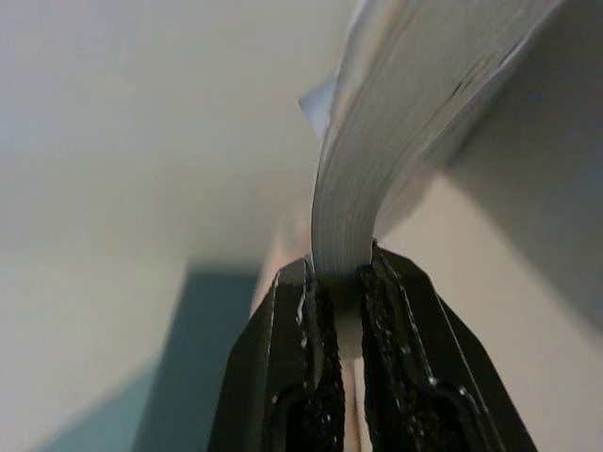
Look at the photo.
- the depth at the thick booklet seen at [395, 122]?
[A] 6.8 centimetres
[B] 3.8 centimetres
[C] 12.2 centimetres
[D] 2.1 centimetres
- [A]
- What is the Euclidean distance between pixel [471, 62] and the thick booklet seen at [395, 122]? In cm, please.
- 1.5 centimetres
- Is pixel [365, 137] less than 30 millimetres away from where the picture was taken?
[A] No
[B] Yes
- [A]
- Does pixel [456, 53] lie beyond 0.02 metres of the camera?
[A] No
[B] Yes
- [B]
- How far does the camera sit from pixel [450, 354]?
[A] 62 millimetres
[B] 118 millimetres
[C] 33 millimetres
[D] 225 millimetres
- [A]
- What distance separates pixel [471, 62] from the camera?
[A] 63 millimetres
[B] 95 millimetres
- [A]
